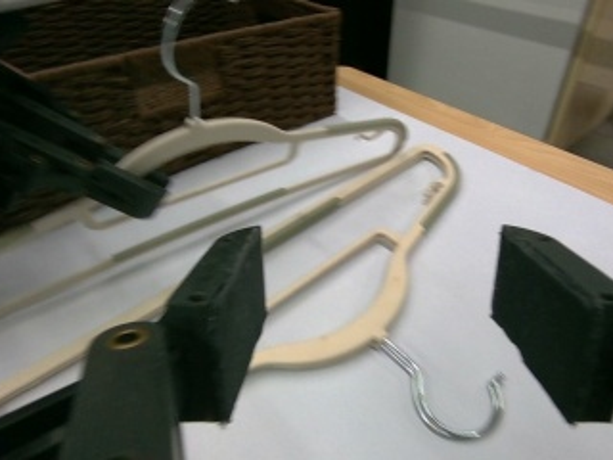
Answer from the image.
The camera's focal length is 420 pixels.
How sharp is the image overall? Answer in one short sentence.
The image is somewhat soft and blurry.
Measure the straight-line distance from point column 301, row 29 to point column 45, row 390. Answer in cm. Reply in plain English.
From point column 301, row 29 to point column 45, row 390 it is 37.4 cm.
How much is the distance from the brown wicker basket located at column 255, row 58 to point column 14, row 58 in cm? Reply in plain English.
The Euclidean distance from the brown wicker basket located at column 255, row 58 to point column 14, row 58 measures 31.6 cm.
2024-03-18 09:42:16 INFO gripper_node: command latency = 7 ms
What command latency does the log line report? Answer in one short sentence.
The log line reports a command latency of 7 ms.
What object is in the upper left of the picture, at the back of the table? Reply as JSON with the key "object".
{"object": "wicker basket"}
Is the brown wicker basket located at column 255, row 58 nearer to the camera than point column 4, row 315, or the other way round? Reply in plain English.
When point column 4, row 315 and the brown wicker basket located at column 255, row 58 are compared by distance to the camera, the closer is point column 4, row 315.
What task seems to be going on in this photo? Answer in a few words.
Picking up clothes hangers
